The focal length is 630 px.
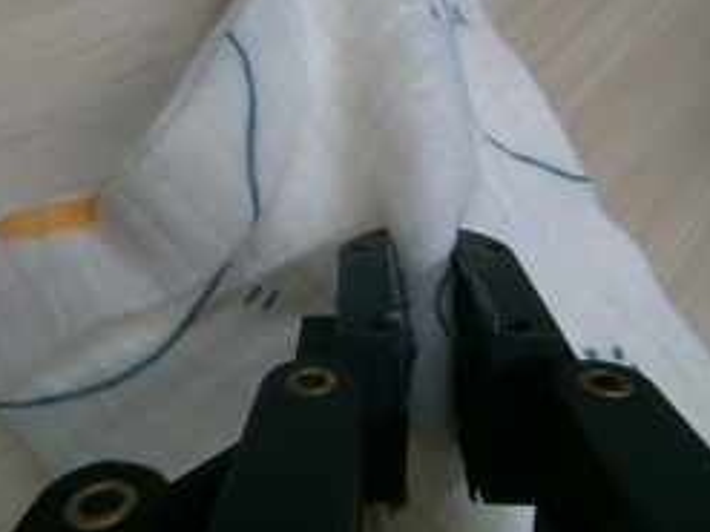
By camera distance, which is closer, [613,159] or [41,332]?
[41,332]

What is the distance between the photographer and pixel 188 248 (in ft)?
0.32

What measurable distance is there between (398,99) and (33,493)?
0.09m

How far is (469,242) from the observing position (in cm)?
10.0

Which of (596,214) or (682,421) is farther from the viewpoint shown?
(596,214)

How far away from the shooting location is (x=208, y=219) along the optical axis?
10.1 centimetres

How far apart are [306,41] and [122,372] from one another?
7.2 centimetres

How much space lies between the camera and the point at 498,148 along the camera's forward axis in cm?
14.7

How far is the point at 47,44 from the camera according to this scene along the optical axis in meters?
0.13

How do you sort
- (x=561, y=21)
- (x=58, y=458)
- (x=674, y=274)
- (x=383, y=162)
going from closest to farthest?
(x=58, y=458) < (x=383, y=162) < (x=674, y=274) < (x=561, y=21)

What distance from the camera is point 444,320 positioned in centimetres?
9.7

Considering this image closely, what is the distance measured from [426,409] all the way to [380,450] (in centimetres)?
1.5

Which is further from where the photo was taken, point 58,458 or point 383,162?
point 383,162

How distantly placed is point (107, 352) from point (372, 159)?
0.06 m

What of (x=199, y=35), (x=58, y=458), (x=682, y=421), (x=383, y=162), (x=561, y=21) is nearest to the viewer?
(x=682, y=421)

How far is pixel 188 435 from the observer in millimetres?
92

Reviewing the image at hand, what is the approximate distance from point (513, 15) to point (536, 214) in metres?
0.09

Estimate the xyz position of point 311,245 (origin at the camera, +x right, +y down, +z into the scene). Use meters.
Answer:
(-0.007, -0.004, 0.110)

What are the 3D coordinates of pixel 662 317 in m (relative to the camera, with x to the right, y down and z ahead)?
(0.074, 0.012, 0.149)

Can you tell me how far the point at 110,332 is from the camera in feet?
0.30

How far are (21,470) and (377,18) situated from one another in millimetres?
103

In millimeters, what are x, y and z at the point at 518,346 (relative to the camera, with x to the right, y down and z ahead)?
(20, 10, 76)

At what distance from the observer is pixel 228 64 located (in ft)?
0.37
